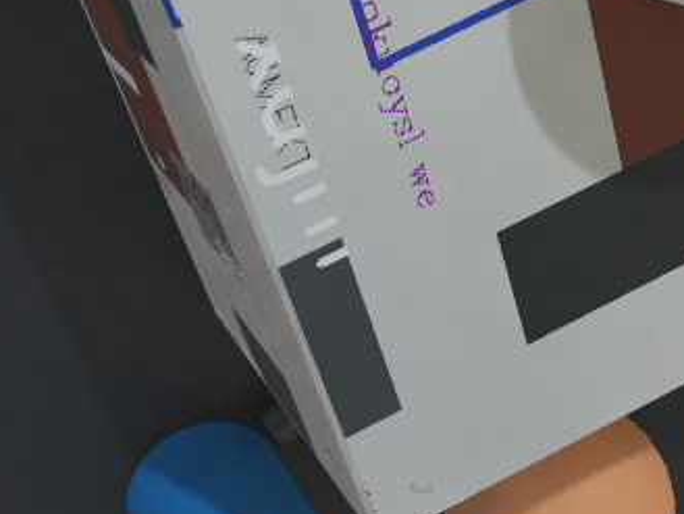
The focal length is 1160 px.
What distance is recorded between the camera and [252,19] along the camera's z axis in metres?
0.114

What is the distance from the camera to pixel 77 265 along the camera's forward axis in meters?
0.195

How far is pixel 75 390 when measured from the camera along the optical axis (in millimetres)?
204

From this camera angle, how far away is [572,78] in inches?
5.18

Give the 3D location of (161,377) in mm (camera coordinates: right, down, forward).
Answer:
(-33, 22, 210)

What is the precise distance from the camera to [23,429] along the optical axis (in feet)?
0.666

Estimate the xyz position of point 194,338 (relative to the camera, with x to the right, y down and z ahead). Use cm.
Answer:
(-2.7, 1.5, 20.9)

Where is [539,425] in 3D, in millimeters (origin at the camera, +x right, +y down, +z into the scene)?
(25, 21, 149)

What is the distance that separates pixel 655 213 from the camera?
0.470 ft

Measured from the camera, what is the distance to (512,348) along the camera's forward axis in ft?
0.468

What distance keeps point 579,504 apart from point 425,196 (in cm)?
9.9

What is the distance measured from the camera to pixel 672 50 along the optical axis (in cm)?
13.5

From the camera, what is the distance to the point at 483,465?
0.486ft
